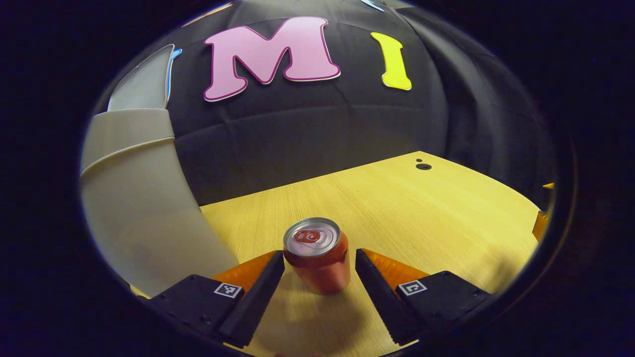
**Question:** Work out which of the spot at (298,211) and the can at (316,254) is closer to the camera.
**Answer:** Going with the can at (316,254).

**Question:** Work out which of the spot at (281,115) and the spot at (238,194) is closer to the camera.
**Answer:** Going with the spot at (281,115).

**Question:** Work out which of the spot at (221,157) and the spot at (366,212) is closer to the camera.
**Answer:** Going with the spot at (366,212).

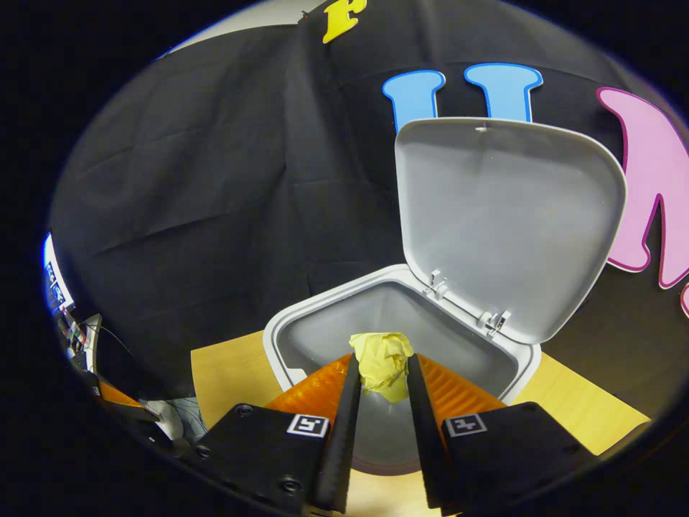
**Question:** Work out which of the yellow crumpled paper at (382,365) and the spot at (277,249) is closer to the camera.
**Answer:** Going with the yellow crumpled paper at (382,365).

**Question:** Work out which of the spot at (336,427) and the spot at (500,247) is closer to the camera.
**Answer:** Going with the spot at (336,427).

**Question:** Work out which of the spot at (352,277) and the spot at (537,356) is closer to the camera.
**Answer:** Going with the spot at (537,356).

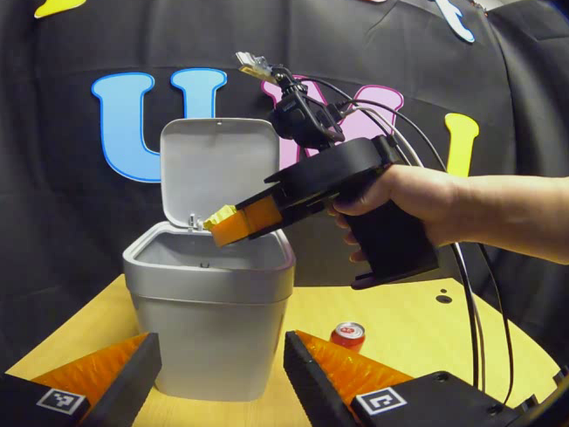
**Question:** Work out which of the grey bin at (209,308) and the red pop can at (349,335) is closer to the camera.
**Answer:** Going with the grey bin.

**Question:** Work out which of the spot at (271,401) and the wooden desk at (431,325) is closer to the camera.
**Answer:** Going with the spot at (271,401).

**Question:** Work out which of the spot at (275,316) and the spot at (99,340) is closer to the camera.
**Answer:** Going with the spot at (275,316).

